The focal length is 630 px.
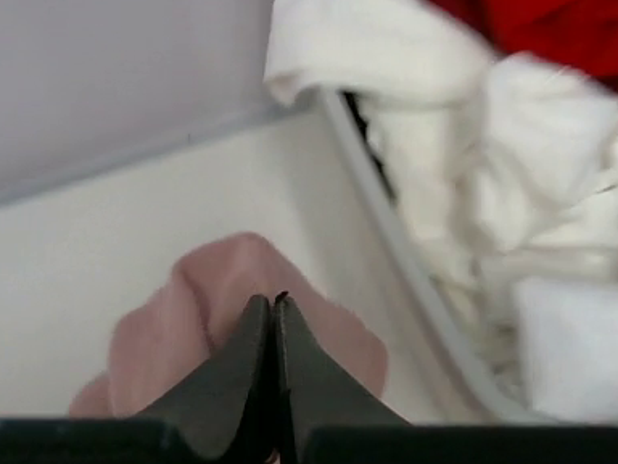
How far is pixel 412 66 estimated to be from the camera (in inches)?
12.48

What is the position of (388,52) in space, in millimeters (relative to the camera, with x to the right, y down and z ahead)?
(40, -90, 319)

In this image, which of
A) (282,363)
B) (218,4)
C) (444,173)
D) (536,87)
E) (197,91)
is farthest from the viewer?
(197,91)

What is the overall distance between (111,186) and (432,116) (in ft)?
1.135

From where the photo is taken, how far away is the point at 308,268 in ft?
1.628

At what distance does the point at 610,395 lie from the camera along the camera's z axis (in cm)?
24.8

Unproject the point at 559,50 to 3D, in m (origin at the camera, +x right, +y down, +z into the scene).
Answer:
(0.118, -0.085, 0.300)

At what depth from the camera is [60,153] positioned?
55.3 centimetres

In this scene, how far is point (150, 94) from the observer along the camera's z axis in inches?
20.56

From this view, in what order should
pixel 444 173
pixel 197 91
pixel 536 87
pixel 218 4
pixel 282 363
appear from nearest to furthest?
pixel 282 363 < pixel 536 87 < pixel 444 173 < pixel 218 4 < pixel 197 91

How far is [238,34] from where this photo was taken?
0.496 meters

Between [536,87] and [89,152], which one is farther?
[89,152]

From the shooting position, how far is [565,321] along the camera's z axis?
25.7 cm

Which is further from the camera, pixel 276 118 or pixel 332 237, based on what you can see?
pixel 276 118

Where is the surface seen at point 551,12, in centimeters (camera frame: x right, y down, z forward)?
(11.3, -10.3, 29.8)

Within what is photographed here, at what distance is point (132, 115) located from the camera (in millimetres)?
537

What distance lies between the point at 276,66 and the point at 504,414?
214 mm

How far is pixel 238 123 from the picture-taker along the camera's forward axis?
57.5 centimetres

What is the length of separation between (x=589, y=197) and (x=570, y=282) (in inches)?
1.67

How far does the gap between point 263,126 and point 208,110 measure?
0.052m

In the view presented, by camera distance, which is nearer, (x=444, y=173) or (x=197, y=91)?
(x=444, y=173)

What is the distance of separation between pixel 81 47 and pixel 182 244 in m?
0.173

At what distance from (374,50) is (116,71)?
0.256 metres
